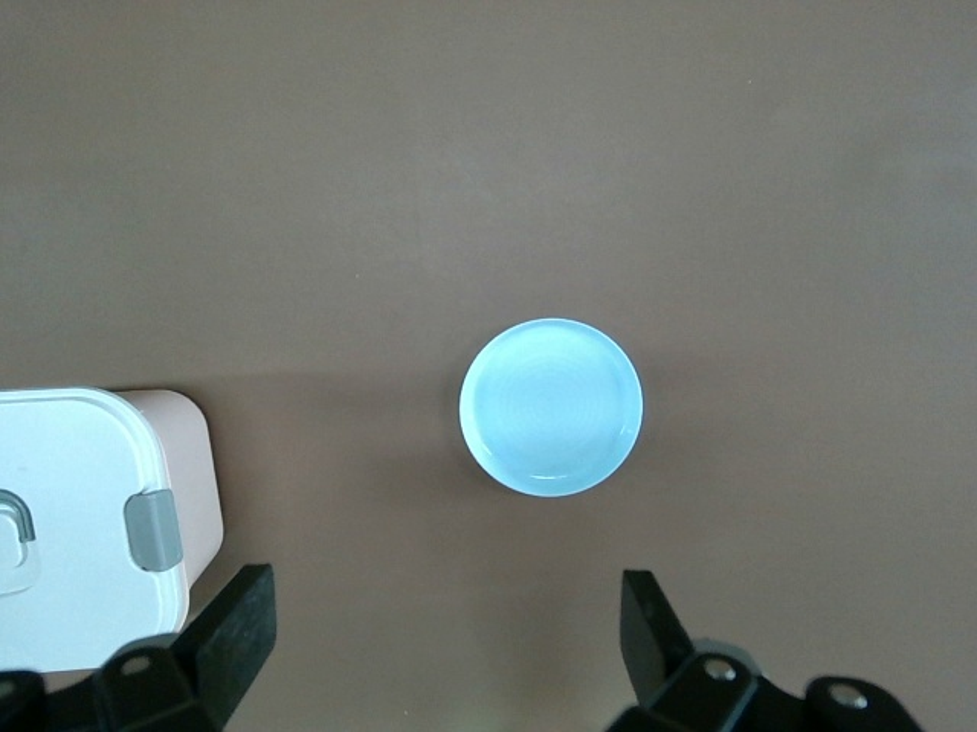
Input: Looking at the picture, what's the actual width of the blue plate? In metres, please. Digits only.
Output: 0.184
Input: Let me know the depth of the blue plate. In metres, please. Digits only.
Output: 0.611
